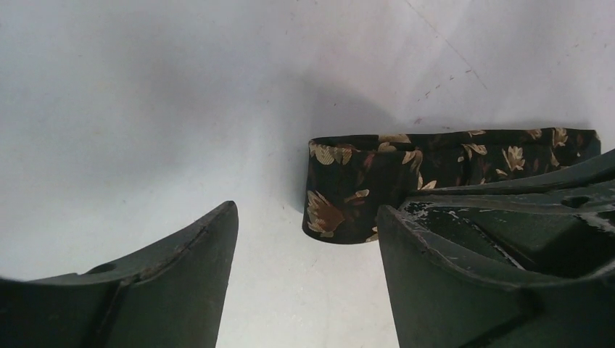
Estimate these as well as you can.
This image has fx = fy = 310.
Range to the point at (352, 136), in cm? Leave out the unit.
19.8
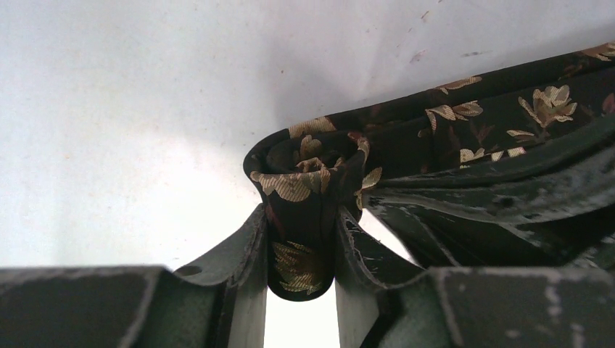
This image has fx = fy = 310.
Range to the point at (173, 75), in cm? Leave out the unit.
16.2
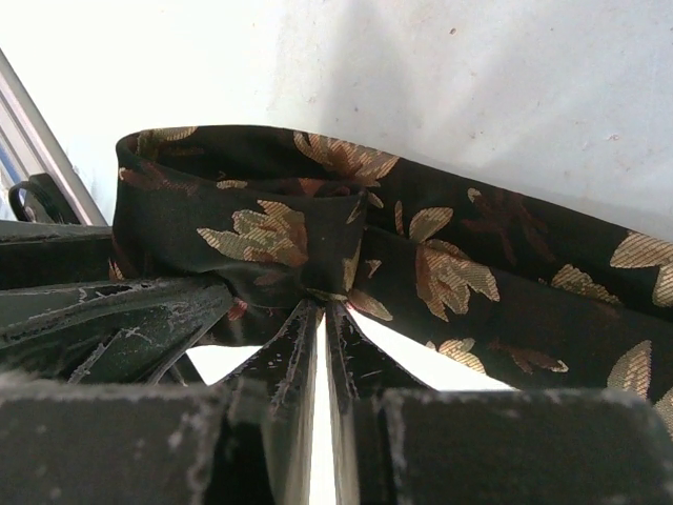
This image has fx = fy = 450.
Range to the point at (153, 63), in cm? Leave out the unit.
19.9
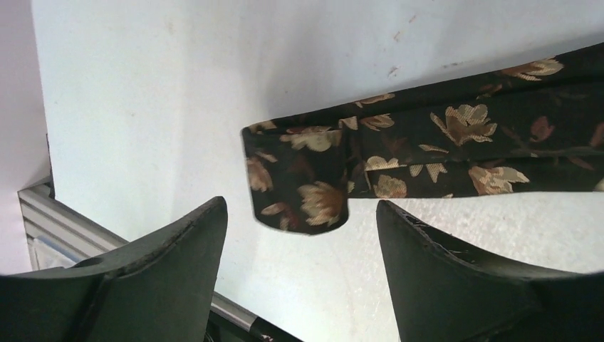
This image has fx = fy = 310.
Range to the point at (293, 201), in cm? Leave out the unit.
16.1
